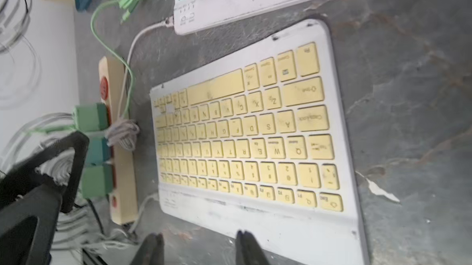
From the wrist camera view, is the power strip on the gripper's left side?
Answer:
yes
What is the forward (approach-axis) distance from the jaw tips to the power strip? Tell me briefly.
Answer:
23.7 cm more.
